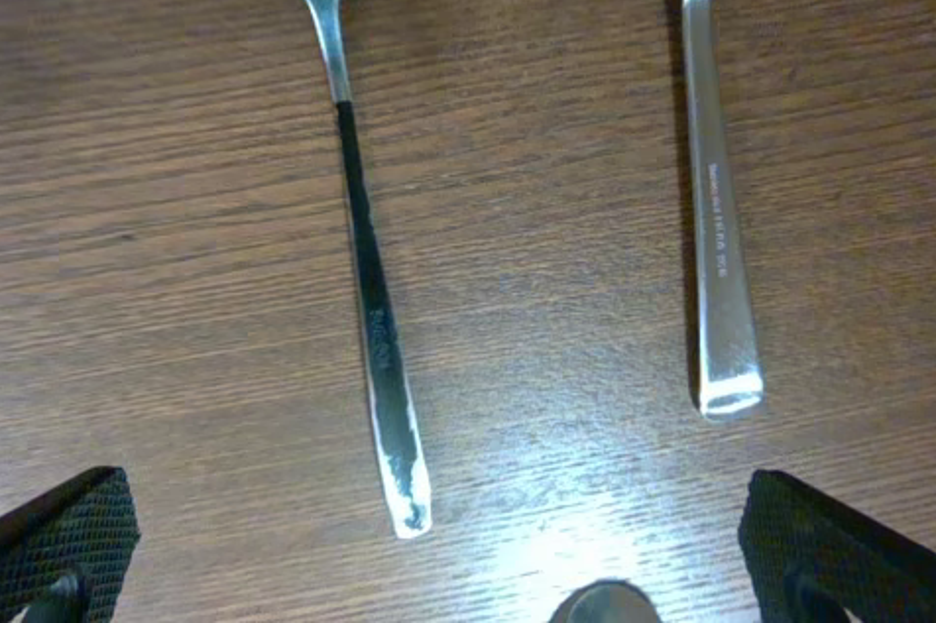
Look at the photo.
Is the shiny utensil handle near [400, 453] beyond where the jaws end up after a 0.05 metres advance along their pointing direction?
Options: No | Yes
Yes
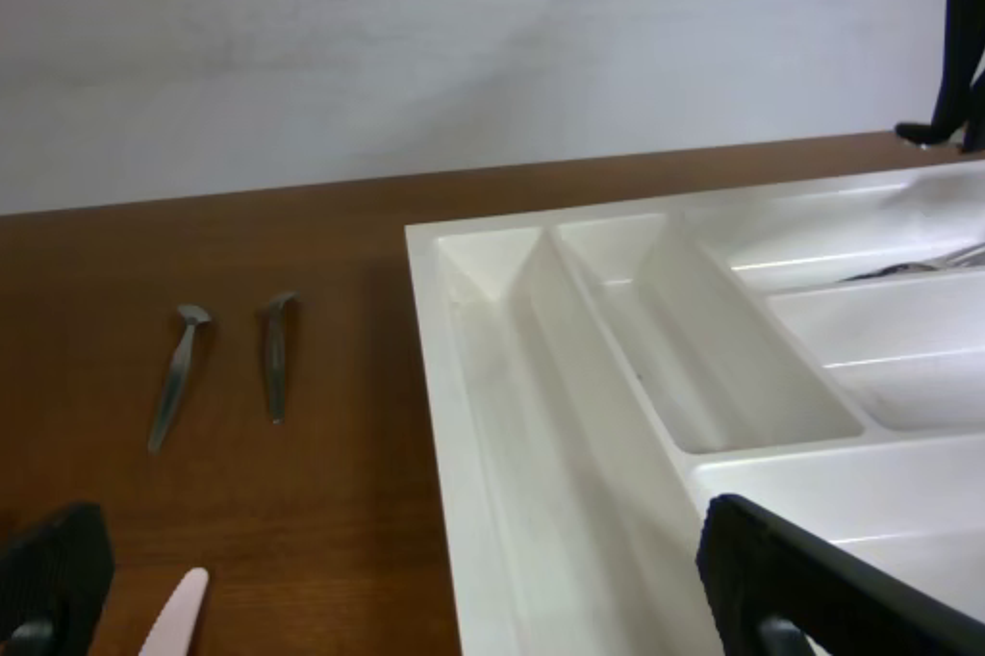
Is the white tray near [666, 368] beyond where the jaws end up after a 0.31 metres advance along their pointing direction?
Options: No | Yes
No
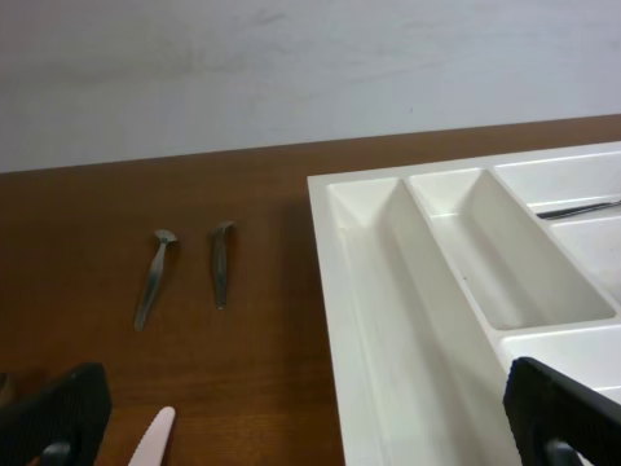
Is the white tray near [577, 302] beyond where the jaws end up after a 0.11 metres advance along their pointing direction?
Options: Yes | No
Yes
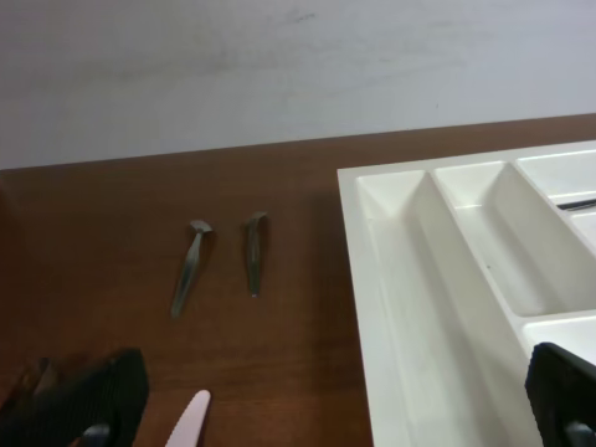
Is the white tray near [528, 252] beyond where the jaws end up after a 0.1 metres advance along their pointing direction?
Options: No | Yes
Yes
